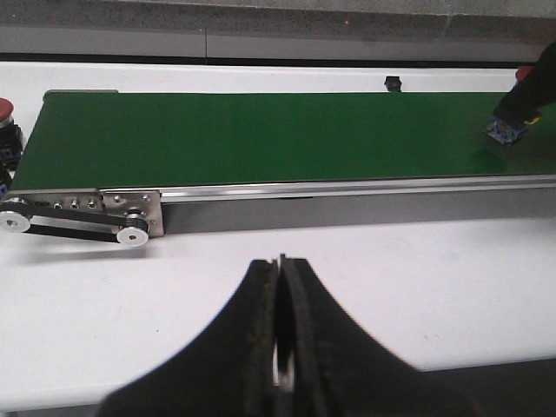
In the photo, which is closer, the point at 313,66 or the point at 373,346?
the point at 373,346

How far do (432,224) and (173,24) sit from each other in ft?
1.470

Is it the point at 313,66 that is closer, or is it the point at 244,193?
the point at 244,193

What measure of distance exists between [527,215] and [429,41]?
1.090 feet

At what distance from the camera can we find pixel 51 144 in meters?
0.417

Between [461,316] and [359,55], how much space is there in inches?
17.73

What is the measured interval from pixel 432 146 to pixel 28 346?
427 mm

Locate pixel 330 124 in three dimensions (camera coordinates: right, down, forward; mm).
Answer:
(58, -73, 479)

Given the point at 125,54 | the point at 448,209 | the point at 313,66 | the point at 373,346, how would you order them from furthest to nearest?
the point at 313,66 → the point at 125,54 → the point at 448,209 → the point at 373,346

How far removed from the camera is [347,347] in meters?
0.074

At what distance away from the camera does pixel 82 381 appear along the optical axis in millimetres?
337

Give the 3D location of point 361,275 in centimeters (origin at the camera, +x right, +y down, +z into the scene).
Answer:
(8.3, 8.7, 42.7)

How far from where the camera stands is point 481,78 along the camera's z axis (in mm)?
714

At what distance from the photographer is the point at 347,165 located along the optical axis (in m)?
0.435

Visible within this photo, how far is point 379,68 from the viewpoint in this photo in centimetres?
71.1

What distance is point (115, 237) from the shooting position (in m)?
0.398

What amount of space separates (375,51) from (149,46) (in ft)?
1.167

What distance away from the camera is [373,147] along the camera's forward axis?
45.7 cm

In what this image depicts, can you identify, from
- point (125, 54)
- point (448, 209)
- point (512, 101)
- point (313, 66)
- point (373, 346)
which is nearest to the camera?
point (373, 346)

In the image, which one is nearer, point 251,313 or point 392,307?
point 251,313

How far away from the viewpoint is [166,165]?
0.413 metres

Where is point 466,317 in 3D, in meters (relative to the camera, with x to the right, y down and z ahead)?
(0.176, 0.121, 0.404)

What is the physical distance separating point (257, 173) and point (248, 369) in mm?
354
